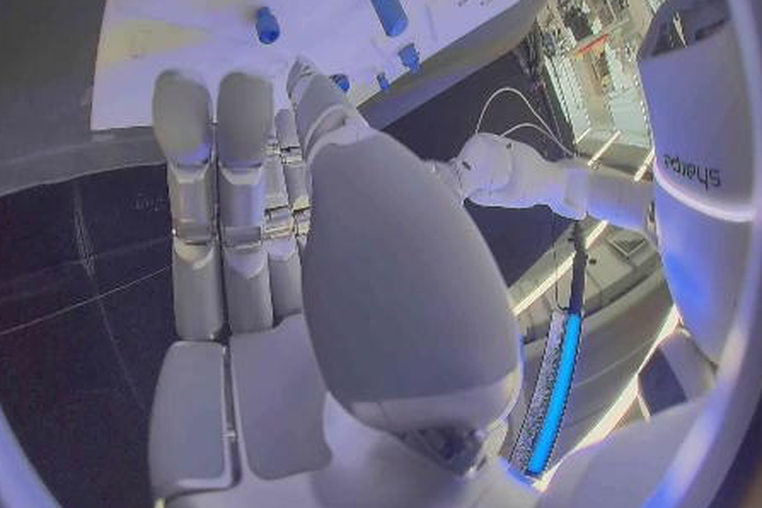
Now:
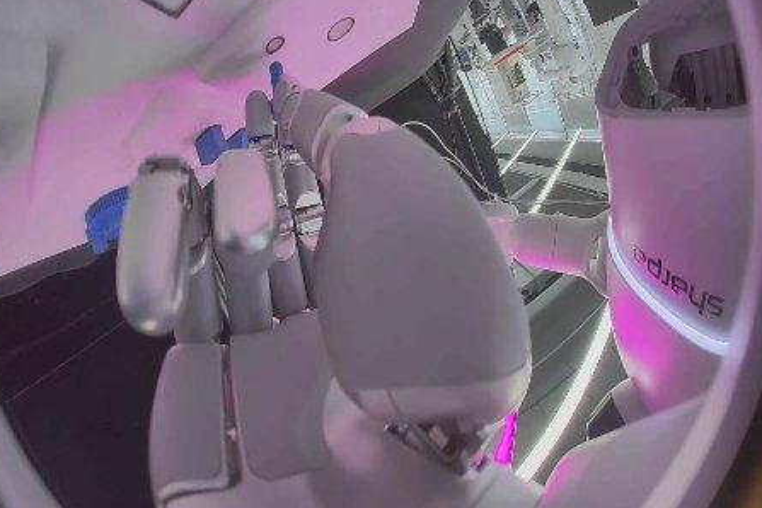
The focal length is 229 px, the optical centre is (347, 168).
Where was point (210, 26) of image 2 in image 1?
out of view
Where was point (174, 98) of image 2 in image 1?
[413, 15]
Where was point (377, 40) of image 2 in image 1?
[496, 9]
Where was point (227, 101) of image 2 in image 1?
[426, 28]
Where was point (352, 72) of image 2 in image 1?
[475, 31]
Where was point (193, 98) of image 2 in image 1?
[418, 19]
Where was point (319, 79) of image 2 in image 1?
[461, 30]
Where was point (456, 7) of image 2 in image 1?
out of view
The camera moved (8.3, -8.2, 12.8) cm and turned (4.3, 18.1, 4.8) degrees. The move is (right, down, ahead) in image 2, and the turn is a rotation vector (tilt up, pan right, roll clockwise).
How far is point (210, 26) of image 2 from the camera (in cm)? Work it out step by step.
Same point in image 1: out of view, so can't triangulate
Depth ≈ 8.4 cm
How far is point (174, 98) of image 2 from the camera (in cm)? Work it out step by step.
Same point in image 1: (413, 15)
Lens distortion: too large to triangulate
Depth ≈ 10.4 cm
